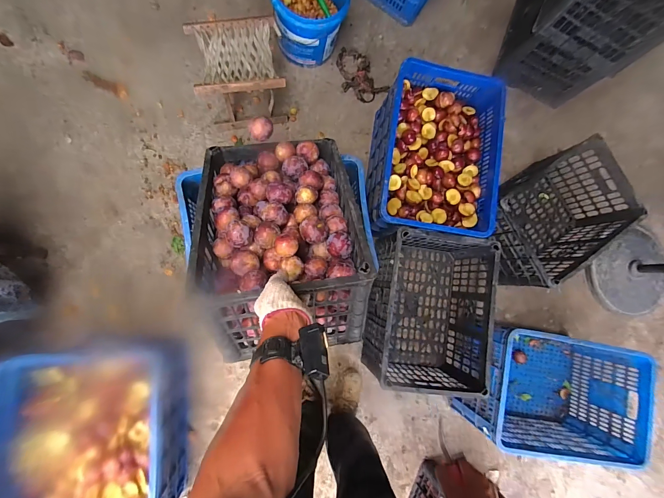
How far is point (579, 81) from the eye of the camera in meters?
1.28

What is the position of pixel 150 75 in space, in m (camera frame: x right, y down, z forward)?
(-0.698, -0.666, 1.227)

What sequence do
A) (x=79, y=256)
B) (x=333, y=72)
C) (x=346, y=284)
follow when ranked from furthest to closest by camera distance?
(x=333, y=72) → (x=79, y=256) → (x=346, y=284)

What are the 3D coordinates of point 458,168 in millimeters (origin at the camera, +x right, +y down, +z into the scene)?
(439, -280, 1109)

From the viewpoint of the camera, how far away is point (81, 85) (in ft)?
3.98

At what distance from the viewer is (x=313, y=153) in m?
0.85

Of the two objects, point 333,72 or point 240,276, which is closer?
point 240,276

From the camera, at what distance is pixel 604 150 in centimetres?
116.1

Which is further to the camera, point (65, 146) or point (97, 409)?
point (65, 146)

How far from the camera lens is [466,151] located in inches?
45.12

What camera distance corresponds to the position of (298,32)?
3.675 feet

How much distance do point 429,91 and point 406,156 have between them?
0.25 m

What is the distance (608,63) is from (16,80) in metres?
2.15

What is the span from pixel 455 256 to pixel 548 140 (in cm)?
74.3

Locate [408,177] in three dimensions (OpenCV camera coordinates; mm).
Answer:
(259, -241, 1075)

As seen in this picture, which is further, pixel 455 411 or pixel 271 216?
pixel 455 411

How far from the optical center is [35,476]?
0.84 m

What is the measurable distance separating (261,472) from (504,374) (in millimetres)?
912

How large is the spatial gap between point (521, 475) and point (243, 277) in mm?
1457

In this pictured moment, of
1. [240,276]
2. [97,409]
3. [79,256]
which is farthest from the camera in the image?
[79,256]

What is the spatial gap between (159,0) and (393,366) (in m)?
1.69

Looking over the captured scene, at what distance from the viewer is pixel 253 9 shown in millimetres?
1317

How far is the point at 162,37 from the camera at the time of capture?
1243 millimetres
